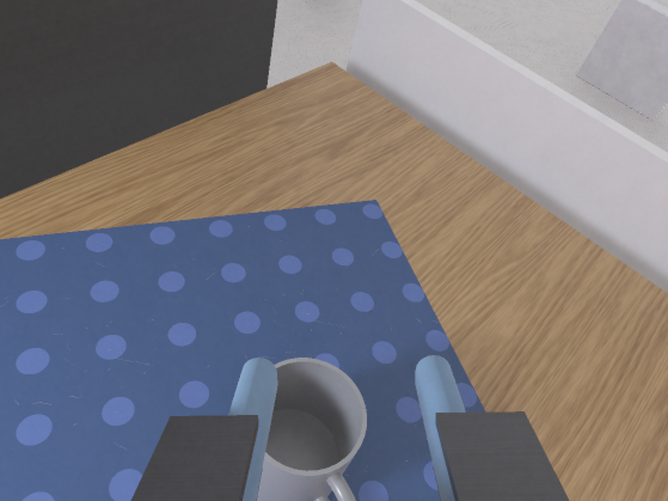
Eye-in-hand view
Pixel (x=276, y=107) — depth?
69.7 centimetres
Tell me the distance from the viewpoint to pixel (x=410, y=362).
49.2 centimetres
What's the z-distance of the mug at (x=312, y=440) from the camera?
42.4 centimetres
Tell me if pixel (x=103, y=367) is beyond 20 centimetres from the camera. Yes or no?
yes
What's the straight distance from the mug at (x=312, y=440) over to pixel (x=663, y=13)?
265.6 centimetres
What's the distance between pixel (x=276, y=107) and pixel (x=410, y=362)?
37.8 centimetres
